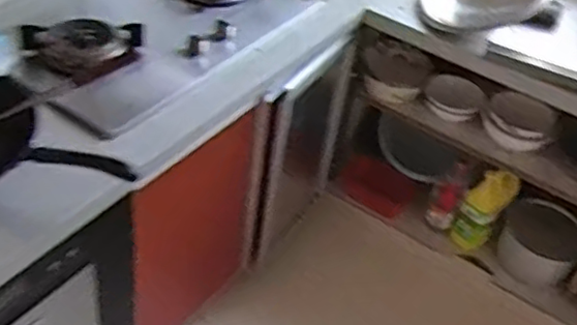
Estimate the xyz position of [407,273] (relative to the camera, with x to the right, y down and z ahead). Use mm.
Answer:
(333, 310, 1874)

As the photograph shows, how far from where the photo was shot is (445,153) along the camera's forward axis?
6.126 ft

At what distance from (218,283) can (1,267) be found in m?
0.782

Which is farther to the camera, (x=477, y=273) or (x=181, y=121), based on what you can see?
(x=477, y=273)

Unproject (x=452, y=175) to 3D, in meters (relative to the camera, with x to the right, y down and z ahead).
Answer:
(0.459, 0.035, 1.872)

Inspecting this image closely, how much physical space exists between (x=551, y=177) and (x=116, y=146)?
118.4 centimetres

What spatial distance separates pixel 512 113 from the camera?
1.795 metres

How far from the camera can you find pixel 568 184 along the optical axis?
1756 millimetres

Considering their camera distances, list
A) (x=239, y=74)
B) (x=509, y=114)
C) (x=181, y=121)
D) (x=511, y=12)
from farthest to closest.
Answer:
(x=509, y=114) → (x=511, y=12) → (x=239, y=74) → (x=181, y=121)

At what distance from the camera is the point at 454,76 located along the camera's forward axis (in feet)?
5.972

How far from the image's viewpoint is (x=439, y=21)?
1.582m

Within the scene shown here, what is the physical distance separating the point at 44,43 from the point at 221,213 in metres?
0.561

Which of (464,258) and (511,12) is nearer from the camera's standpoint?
(511,12)

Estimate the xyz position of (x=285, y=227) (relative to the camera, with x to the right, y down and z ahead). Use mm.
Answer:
(-8, 184, 1911)

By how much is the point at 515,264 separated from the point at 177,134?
1.108 m

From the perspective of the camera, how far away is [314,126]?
1733mm

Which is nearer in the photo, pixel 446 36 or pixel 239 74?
pixel 239 74

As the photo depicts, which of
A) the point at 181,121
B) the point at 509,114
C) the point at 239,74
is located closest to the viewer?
the point at 181,121

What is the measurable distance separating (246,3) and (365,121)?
2.396ft

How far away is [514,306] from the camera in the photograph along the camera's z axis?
184.8 cm

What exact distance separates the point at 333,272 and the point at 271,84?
64.7cm

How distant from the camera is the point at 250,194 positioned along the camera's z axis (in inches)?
63.49

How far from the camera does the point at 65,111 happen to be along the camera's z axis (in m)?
1.121
